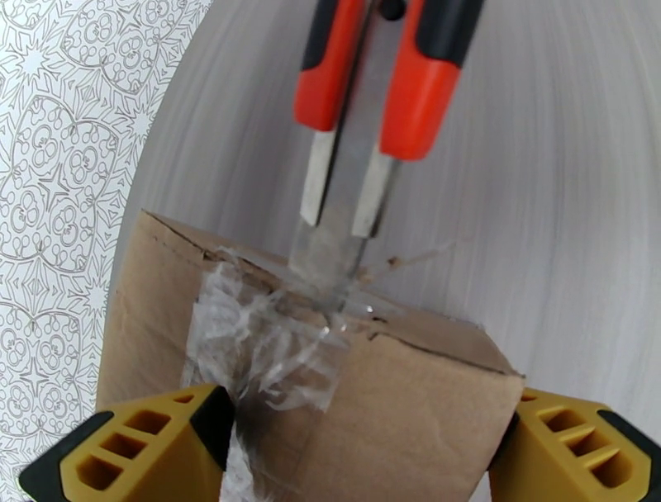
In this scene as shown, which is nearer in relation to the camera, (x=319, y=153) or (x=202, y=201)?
(x=319, y=153)

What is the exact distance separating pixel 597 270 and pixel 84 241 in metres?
0.535

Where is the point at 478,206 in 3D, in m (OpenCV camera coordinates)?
(0.091, -0.023, 0.229)

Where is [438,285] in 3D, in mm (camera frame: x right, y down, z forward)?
(62, 31, 229)

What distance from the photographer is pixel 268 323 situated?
8.3 cm

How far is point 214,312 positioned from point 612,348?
241 mm

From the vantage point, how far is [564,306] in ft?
0.636

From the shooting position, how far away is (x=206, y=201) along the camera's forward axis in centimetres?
31.9

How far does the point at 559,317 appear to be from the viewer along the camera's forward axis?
0.194 meters

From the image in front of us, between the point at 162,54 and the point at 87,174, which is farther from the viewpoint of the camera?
the point at 162,54

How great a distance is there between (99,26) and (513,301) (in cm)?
54.6

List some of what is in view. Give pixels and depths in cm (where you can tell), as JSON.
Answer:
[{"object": "knife", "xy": [368, 99], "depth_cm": 6.5}, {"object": "crumpled clear tape", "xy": [265, 347]}, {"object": "express box", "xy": [406, 404], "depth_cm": 6.9}]

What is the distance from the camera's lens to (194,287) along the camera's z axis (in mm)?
96

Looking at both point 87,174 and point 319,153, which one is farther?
point 87,174

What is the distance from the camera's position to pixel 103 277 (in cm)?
38.1

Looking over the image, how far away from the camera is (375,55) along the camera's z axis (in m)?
0.062

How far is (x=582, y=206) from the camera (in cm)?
20.0

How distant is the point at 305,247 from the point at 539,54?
0.279 meters
